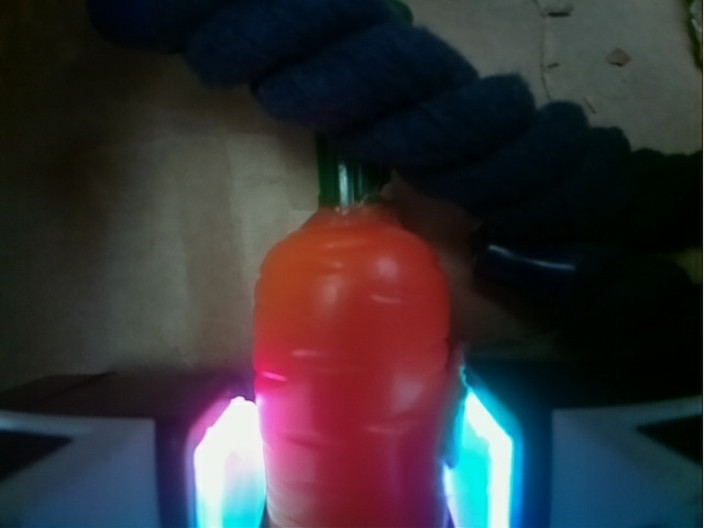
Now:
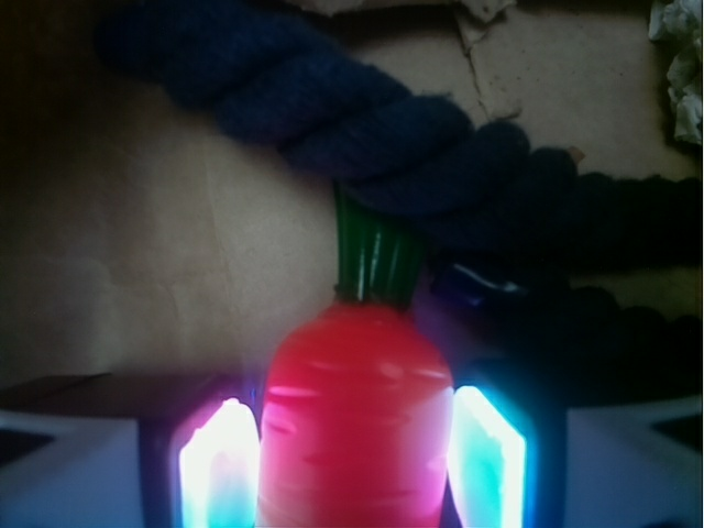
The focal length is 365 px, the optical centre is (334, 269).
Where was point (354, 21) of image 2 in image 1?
out of view
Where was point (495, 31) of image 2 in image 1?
out of view
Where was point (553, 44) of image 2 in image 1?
out of view
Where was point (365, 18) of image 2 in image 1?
out of view
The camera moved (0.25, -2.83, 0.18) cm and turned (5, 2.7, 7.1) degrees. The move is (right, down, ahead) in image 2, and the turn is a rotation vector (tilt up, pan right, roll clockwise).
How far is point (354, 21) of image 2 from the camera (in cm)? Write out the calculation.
Same point in image 1: out of view, so can't triangulate
Depth ≈ 9.1 cm
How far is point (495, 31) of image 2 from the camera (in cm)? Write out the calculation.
Same point in image 1: out of view, so can't triangulate
Depth ≈ 8.7 cm
